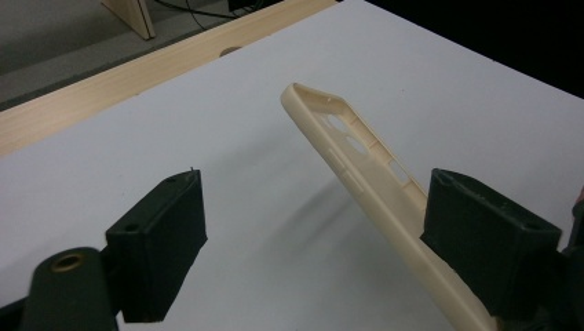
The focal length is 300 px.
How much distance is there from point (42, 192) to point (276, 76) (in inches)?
10.35

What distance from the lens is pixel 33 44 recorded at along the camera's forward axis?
148.4 cm

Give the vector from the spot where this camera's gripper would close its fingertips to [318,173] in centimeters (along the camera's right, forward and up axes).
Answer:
(1.6, 17.1, 0.0)

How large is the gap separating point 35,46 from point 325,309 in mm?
1946

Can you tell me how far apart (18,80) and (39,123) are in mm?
1399

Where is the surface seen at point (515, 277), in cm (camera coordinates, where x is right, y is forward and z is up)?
(5.1, 6.8, -2.6)

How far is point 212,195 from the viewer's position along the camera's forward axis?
0.264m

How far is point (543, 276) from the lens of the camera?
0.220 ft

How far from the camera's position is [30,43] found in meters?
1.493

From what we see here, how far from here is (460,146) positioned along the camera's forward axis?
314mm

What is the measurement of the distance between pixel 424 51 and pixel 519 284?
1.375ft

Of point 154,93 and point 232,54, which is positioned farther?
point 232,54

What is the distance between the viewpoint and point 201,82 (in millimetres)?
357

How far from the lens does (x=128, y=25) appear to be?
162.5cm

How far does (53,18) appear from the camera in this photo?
1643 millimetres

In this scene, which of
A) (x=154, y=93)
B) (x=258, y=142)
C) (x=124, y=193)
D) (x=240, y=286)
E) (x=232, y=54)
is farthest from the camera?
(x=232, y=54)

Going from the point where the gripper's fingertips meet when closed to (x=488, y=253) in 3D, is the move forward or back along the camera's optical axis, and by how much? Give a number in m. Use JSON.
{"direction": "back", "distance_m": 0.039}

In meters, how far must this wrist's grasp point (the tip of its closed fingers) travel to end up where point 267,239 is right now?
0.142

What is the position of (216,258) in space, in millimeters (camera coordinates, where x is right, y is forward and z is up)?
(-58, 230, -72)

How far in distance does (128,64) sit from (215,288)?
1.118 ft

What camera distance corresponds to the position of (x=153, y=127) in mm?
309

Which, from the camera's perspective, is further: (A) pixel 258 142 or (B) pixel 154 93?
(B) pixel 154 93

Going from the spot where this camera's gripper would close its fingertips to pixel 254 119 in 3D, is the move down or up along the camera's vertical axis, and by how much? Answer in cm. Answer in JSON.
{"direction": "up", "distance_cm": 5.7}

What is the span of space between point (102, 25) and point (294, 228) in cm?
190.4

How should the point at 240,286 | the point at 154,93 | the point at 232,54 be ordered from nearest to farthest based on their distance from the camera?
the point at 240,286 → the point at 154,93 → the point at 232,54

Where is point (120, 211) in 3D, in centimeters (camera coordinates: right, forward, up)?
(-14.3, 24.9, -3.9)

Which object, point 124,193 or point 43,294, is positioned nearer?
point 43,294
